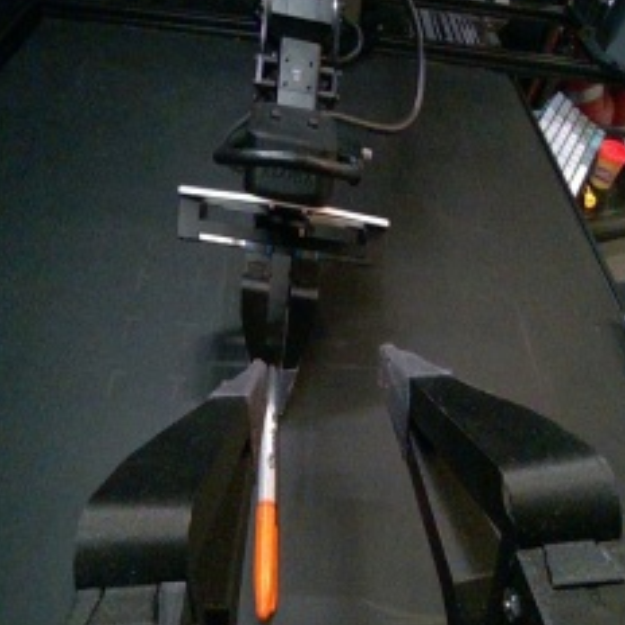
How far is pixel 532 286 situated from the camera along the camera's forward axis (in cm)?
45.0

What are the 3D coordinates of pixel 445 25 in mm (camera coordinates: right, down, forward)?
(255, -411, 795)

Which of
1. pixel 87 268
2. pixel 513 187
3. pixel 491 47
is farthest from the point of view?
pixel 491 47

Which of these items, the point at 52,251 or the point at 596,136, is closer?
the point at 52,251

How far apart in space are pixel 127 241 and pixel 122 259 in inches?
0.79

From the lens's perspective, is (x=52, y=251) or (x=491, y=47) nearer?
(x=52, y=251)

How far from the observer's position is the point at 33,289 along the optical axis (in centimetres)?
39.2

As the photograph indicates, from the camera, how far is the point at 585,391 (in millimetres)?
391

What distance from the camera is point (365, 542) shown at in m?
0.310

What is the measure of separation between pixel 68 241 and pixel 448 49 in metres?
0.604

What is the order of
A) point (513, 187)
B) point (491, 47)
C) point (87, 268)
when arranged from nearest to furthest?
point (87, 268) < point (513, 187) < point (491, 47)

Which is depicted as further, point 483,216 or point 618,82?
point 618,82

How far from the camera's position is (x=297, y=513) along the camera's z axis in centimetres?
31.6

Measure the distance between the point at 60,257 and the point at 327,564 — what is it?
0.333 metres

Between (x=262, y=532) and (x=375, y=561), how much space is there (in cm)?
8.4

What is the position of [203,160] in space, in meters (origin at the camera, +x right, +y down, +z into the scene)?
(-0.131, -0.137, 0.504)

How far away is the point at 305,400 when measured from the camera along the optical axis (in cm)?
36.2

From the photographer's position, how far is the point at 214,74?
0.596 m

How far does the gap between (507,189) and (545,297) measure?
0.440ft

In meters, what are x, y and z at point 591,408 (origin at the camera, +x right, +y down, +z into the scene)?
(0.256, 0.066, 0.383)

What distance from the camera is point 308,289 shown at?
0.294m

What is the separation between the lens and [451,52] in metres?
0.687

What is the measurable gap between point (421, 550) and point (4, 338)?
14.62 inches
